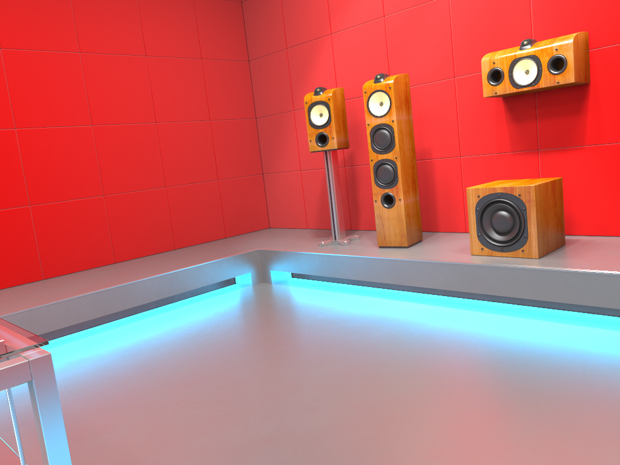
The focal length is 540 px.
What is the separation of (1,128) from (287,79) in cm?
215

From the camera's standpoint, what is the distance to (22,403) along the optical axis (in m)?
2.20

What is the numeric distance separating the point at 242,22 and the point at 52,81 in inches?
70.1

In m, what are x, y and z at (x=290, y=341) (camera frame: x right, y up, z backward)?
(-0.09, -0.52, -2.58)

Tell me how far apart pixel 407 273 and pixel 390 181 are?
60cm

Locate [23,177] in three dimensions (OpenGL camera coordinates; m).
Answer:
(-1.86, 0.36, -3.49)

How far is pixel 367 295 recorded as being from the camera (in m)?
3.24

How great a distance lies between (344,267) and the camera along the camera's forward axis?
10.8 ft

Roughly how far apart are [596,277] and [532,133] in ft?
3.78

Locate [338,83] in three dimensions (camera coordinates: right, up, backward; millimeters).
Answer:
(218, 1129, -4079)

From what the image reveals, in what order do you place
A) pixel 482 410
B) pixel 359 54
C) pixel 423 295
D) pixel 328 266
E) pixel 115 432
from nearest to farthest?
pixel 482 410
pixel 115 432
pixel 423 295
pixel 328 266
pixel 359 54

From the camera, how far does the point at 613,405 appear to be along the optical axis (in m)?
1.66

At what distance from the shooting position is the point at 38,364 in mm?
616

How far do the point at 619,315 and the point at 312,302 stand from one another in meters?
1.60

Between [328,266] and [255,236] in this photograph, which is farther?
[255,236]

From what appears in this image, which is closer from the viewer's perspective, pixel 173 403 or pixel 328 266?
pixel 173 403

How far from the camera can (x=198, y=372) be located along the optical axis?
7.63ft

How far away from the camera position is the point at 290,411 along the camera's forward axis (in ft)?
6.13

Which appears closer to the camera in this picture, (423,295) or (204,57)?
(423,295)

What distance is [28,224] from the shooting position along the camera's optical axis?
11.5 feet

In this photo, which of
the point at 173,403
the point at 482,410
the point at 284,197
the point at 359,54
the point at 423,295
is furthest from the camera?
the point at 284,197

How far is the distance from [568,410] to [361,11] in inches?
120

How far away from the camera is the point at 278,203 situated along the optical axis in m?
4.82
